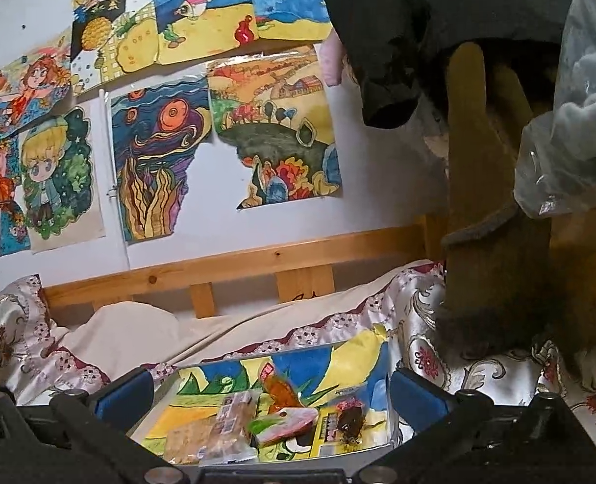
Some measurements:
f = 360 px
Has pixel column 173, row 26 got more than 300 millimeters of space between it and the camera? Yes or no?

yes

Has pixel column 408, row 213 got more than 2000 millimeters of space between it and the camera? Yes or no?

no

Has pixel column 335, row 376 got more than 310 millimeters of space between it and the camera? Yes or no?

yes

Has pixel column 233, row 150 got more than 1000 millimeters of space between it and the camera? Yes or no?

no

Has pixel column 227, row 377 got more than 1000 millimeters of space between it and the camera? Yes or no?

no

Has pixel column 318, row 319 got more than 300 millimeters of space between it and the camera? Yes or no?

yes

